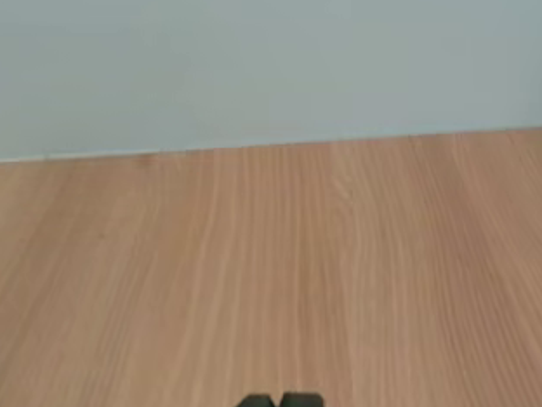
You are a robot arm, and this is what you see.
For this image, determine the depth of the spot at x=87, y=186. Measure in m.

Approx. 0.464 metres

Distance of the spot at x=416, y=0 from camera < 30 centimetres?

No

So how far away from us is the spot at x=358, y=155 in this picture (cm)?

Approx. 46.5 centimetres

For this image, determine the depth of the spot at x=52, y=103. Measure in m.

Approx. 0.482 metres

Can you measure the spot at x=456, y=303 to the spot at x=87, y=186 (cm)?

Approx. 25.9 centimetres

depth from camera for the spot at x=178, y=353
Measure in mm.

Approx. 320 millimetres

